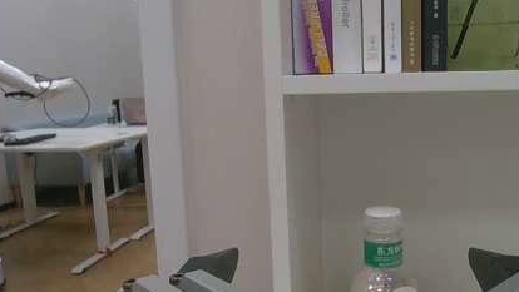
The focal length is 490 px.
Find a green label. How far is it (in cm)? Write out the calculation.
Position in the image: (379, 256)
Endpoints: (365, 255), (401, 255)
Size in the image = 401 - 365 = 36 px
Real size ≈ 3.8 cm
Distance = focal length * real size / size in the image = 490 * 3.8 / 36 = 51.7 cm
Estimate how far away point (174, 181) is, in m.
0.75
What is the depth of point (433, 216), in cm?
71.5
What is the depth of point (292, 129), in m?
0.52
